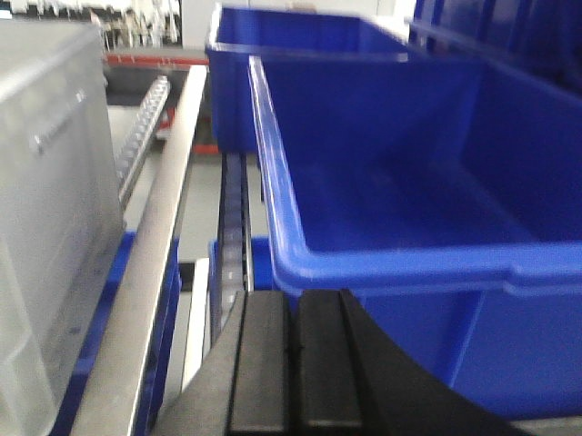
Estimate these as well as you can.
What's the length of the vector from the large blue bin seen at <401, 199> to the surface at <428, 382>?
~22.7 inches
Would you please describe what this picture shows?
The picture shows an open, empty-looking blue plastic bin on a rack with metal rails, with a grey container to the left, more blue bins behind, and a dark gripper at the bottom edge.
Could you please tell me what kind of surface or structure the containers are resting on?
The containers are resting on a rack with metal rails.
farther from camera: the large blue bin seen at <401, 199> or the surface at <116, 394>?
the large blue bin seen at <401, 199>
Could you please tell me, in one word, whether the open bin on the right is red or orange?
Blue
Of the surface at <476, 237> and the surface at <86, 94>, which lies nearer to the camera?
the surface at <86, 94>
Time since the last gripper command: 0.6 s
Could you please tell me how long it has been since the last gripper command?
It has been 0.6 s since the last gripper command.
Looking at this photo, what's the depth of the surface at <428, 382>?
~3.0 inches
